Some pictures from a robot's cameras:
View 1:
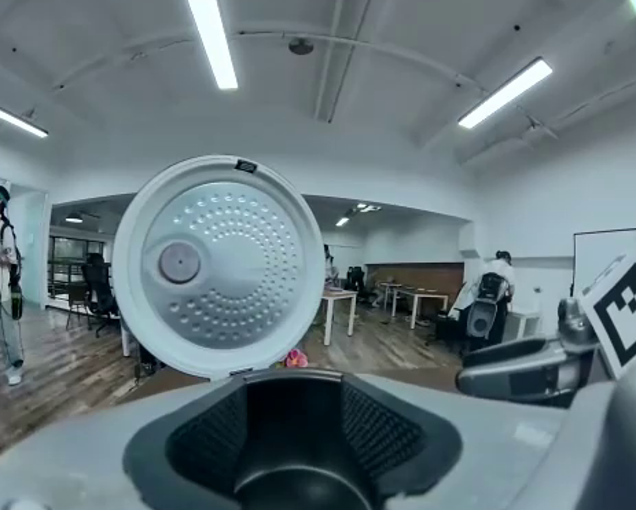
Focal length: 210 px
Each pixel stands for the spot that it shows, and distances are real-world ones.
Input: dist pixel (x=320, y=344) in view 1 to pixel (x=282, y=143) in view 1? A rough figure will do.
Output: About 3.0 m
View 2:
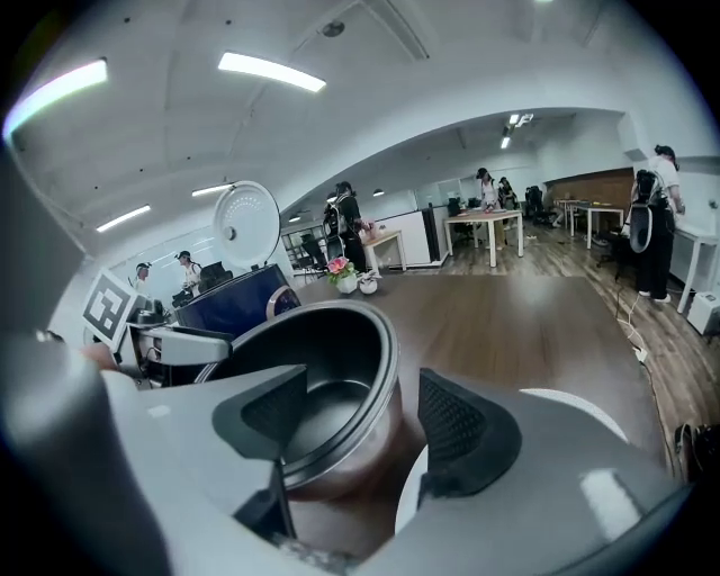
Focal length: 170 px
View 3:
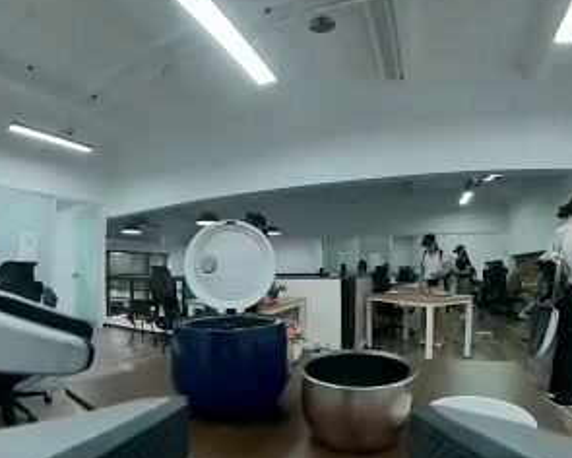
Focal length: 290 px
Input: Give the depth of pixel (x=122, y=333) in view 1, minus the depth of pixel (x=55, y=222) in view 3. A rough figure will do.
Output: -3.0 m
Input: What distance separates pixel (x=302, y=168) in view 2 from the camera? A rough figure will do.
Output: About 3.4 m
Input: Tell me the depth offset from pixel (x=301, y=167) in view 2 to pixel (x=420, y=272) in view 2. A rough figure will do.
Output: About -0.6 m
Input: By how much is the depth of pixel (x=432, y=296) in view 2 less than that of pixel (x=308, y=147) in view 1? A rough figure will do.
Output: 2.5 m
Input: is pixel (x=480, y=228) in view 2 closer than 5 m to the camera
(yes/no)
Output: Yes
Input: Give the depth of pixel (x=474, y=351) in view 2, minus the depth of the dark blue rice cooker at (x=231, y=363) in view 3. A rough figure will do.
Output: -0.3 m
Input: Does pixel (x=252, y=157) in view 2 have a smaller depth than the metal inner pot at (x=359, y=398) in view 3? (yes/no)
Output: No
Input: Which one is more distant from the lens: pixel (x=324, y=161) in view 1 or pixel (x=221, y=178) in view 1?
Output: Pixel (x=324, y=161) in view 1
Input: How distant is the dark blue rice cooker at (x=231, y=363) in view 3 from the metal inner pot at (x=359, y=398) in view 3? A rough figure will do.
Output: About 0.3 m
